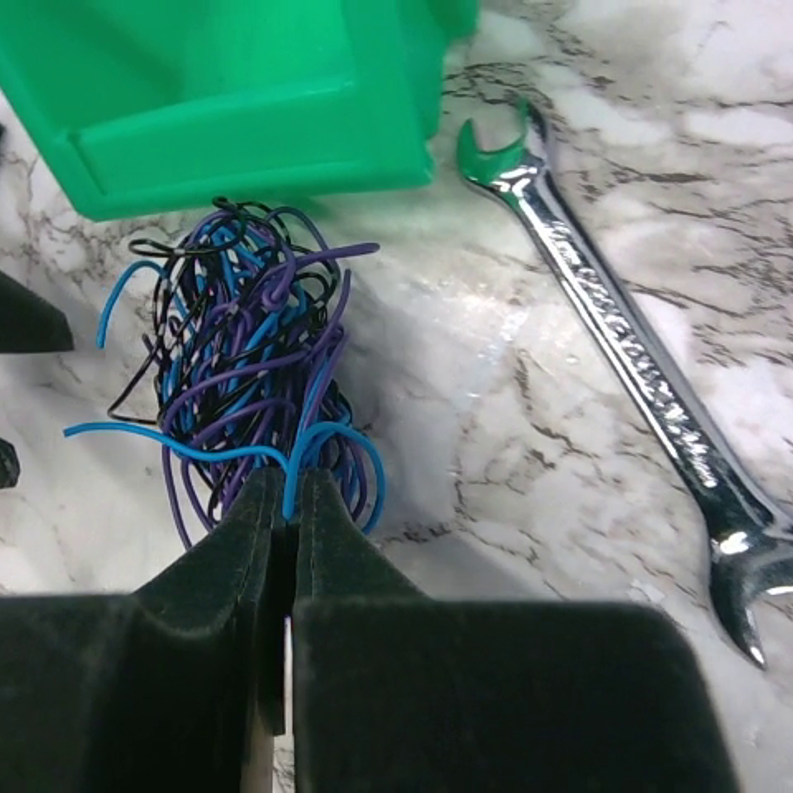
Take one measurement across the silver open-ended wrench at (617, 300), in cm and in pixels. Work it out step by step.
Actual size ≈ 12.3 cm
Endpoints: (522, 135), (788, 594)
Size in pixels = √((788 - 522)² + (594 - 135)²) = 531 px
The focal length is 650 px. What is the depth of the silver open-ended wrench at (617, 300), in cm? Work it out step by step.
Distance from the camera = focal length · actual size / size in pixels = 650 · 12.3 / 531 = 15.1 cm
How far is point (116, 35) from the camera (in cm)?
21.5
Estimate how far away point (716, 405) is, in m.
0.14
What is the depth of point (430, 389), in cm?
17.7
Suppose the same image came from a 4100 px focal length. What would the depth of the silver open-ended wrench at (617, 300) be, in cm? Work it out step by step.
Distance from the camera = focal length · actual size / size in pixels = 4100 · 12.3 / 531 = 95.0 cm
